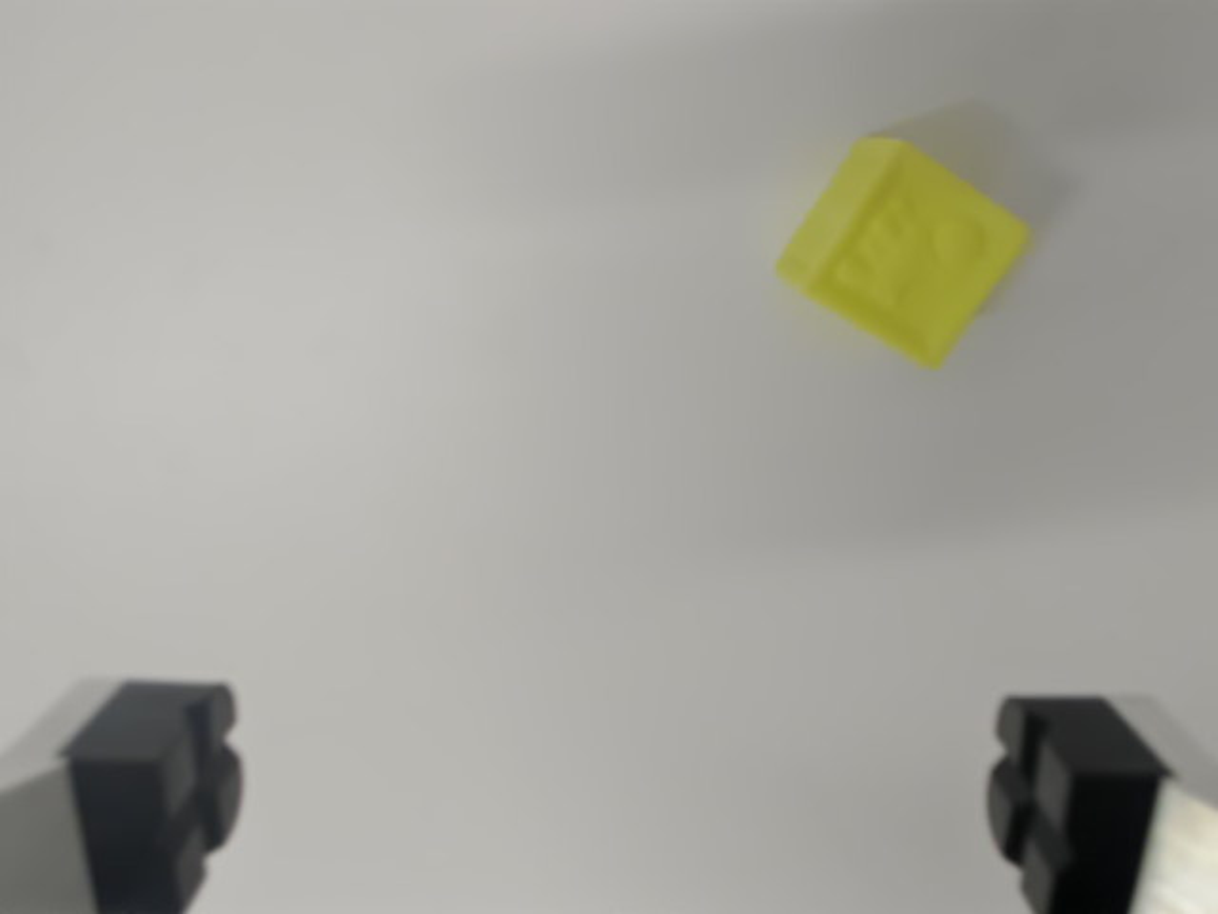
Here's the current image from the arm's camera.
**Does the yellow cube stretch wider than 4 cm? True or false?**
True.

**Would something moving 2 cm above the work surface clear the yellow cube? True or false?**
False.

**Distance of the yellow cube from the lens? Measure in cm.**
30

